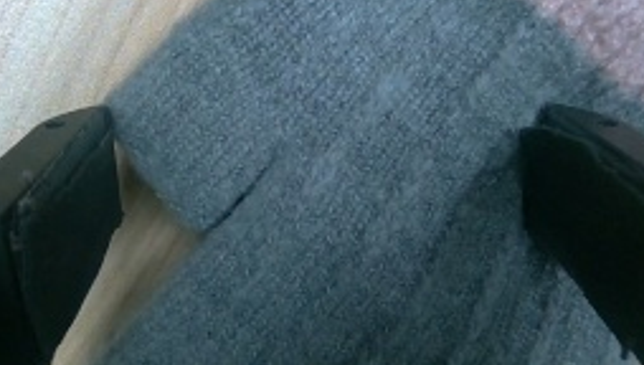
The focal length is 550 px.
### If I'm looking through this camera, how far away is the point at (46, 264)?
6.6 centimetres or so.

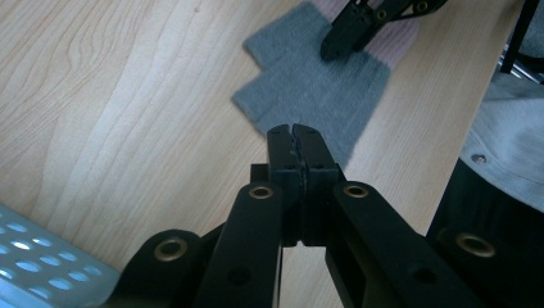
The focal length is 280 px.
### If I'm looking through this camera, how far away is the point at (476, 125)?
24.4 centimetres or so.

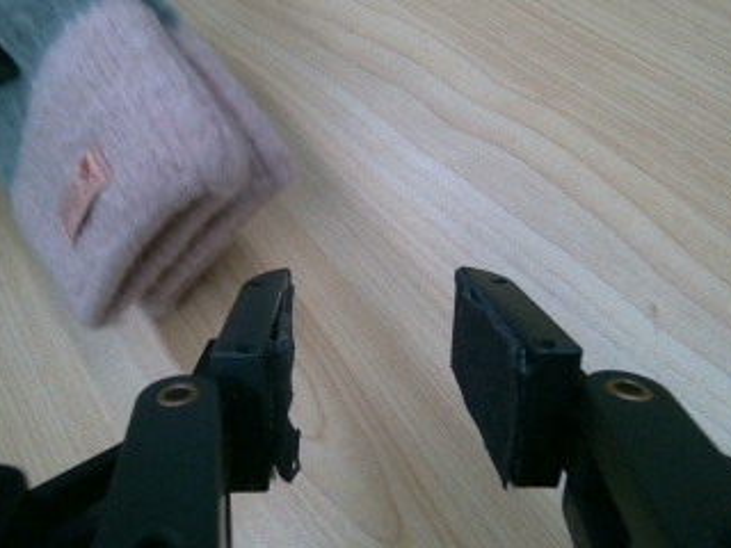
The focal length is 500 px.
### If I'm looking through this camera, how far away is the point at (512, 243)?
16.9 centimetres or so.

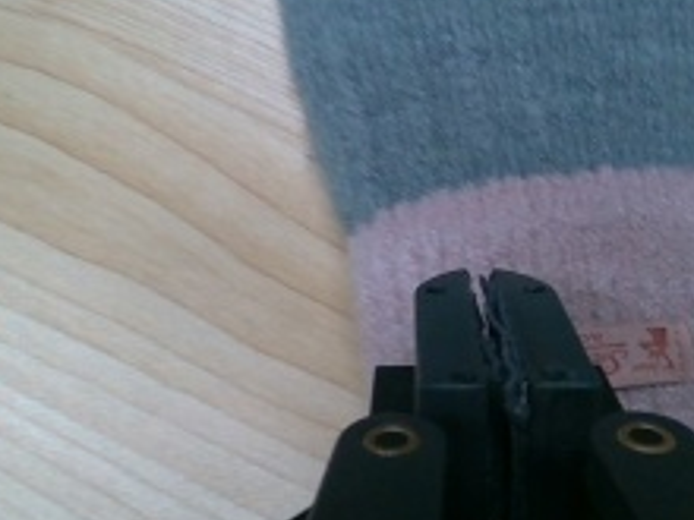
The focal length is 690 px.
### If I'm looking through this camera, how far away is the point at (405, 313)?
13.1 centimetres or so.

